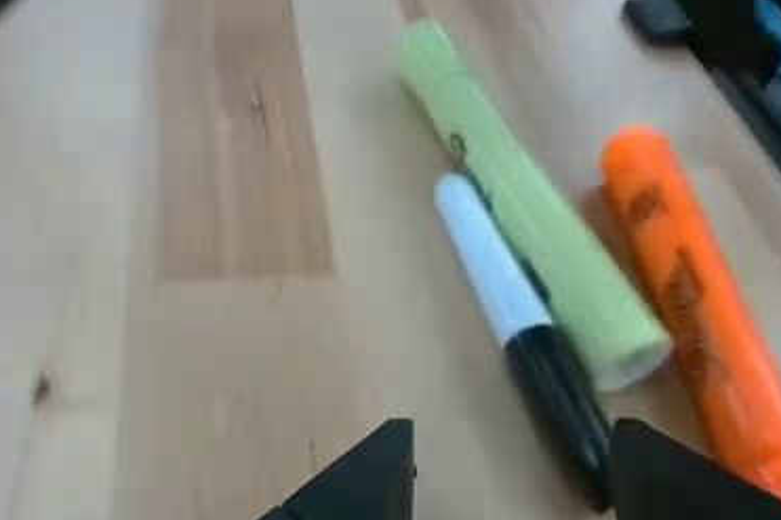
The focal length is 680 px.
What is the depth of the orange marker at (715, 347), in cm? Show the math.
True size ≈ 1.7 cm
Edges: (680, 365), (754, 328)
Size in pixels = √((754 − 680)² + (365 − 328)²) = 83 px
Distance from the camera = focal length × true size / size in pixels = 680 × 1.7 / 83 = 13.9 cm
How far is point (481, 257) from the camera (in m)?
0.15
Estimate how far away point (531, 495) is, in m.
0.13
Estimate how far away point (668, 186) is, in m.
0.17
